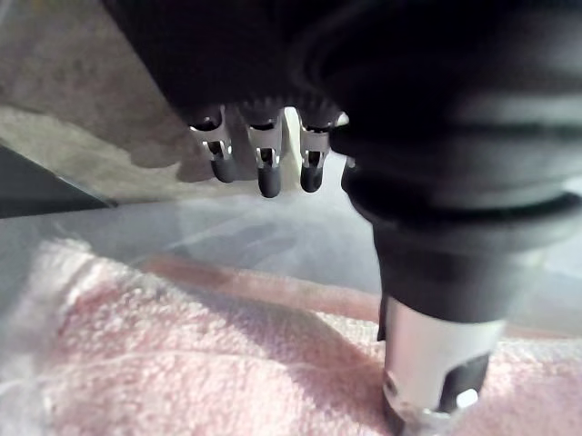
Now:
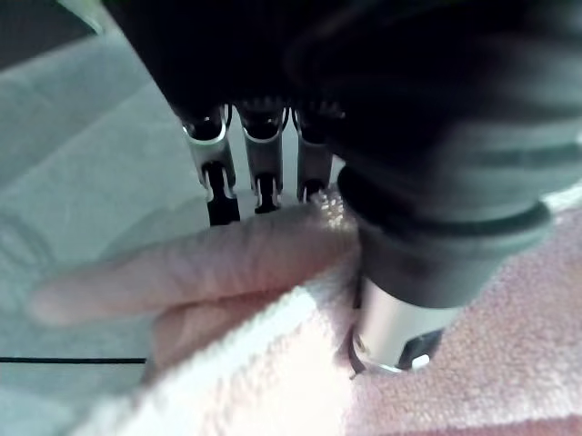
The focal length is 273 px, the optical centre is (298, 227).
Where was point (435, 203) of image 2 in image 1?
on the gripper
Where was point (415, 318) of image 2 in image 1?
on the gripper
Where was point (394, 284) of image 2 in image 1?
on the gripper
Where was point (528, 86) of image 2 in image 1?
on the gripper
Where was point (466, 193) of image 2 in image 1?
on the gripper
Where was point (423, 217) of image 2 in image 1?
on the gripper
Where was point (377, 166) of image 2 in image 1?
on the gripper
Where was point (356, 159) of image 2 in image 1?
on the gripper
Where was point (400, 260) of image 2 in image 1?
on the gripper
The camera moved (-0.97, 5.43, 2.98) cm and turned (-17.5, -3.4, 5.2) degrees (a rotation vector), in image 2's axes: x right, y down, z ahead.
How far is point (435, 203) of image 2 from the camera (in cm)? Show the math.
In image 1: it moves with the camera, so can't triangulate
Depth by eye: about 6.5 cm
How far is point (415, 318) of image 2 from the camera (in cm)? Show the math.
In image 1: it moves with the camera, so can't triangulate
Depth by eye: about 9.3 cm
